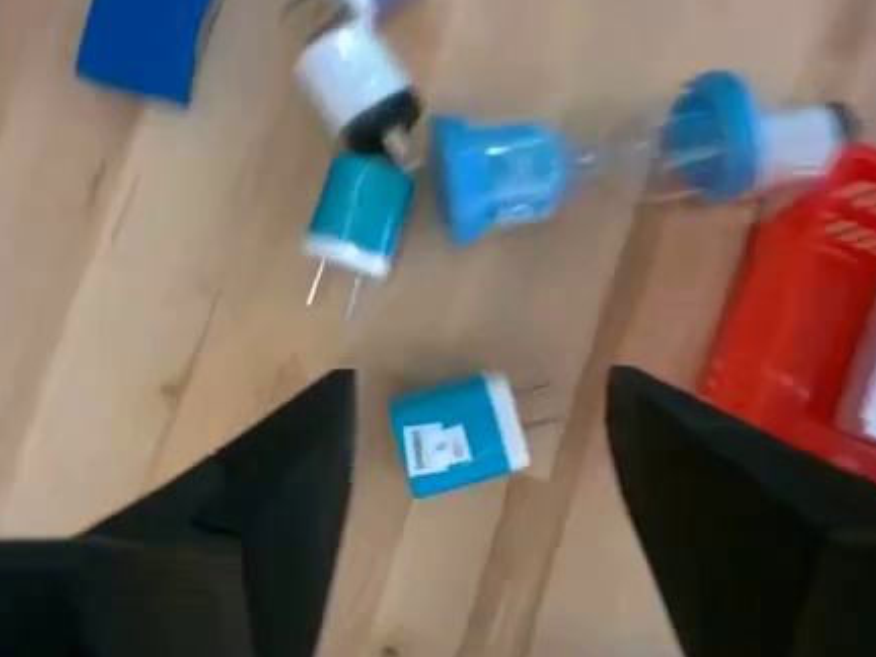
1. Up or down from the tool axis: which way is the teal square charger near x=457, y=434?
down
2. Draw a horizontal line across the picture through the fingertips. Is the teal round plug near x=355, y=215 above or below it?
above
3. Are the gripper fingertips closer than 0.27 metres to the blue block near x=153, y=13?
yes
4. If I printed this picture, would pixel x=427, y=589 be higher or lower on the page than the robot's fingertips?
lower
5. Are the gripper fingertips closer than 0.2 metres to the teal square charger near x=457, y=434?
yes
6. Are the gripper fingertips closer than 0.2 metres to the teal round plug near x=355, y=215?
yes
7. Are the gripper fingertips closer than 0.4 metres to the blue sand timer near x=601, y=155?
yes
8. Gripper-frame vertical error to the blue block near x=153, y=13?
0.065 metres up
